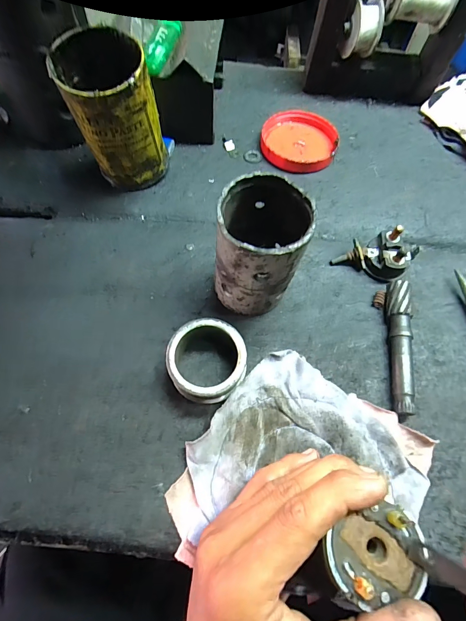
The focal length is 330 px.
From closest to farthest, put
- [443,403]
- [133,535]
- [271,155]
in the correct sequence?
1. [133,535]
2. [443,403]
3. [271,155]

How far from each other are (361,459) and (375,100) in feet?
1.472

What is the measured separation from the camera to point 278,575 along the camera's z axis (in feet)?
0.490

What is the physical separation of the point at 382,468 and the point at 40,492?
25.1 centimetres

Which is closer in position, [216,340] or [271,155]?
[216,340]

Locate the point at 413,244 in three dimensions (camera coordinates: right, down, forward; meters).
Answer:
(0.193, -0.071, 0.350)

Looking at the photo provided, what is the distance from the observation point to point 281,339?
29.5 centimetres

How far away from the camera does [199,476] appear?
0.240m

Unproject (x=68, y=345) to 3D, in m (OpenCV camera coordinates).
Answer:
(-0.144, 0.031, 0.287)

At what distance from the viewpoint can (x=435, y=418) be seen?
0.268 meters

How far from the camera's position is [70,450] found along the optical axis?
249 millimetres

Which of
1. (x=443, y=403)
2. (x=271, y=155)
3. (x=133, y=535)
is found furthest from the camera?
(x=271, y=155)

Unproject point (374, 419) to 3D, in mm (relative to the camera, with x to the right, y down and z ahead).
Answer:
(114, 88, 264)

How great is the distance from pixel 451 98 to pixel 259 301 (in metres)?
0.408

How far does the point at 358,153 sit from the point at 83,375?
39.2cm

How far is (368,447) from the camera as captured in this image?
253 mm

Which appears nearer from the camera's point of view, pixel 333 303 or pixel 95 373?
pixel 95 373

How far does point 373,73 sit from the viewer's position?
41.7 cm

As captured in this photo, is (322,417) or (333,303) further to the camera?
(333,303)

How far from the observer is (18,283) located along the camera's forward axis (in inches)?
12.32

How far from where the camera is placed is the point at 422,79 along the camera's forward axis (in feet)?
1.364

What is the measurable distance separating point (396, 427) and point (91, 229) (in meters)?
0.338

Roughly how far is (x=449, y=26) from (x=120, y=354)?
0.494 metres
